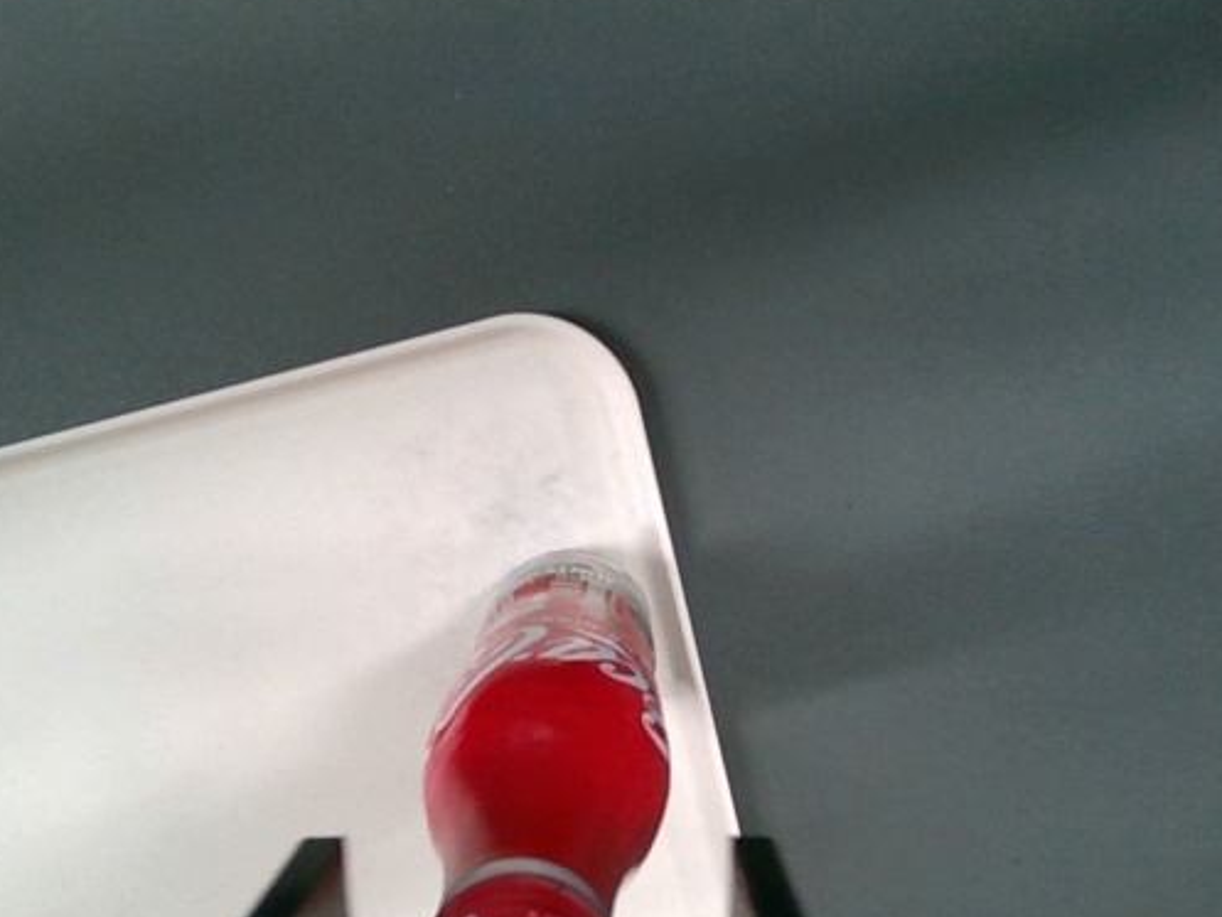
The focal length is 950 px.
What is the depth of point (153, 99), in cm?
26.8
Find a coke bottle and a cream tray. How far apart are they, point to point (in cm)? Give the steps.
Coke bottle: pixel (544, 778), depth ≈ 17.3 cm
Cream tray: pixel (158, 655), depth ≈ 30.0 cm
Difference in the image plane ≈ 12.8 cm
Depth difference = 30.0 − 17.3 = 12.7 cm
Distance = √(difference in the image plane² + depth difference²) = √(12.8² + 12.7²) = 18.0 cm
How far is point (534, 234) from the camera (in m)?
0.276
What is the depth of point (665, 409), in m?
0.286
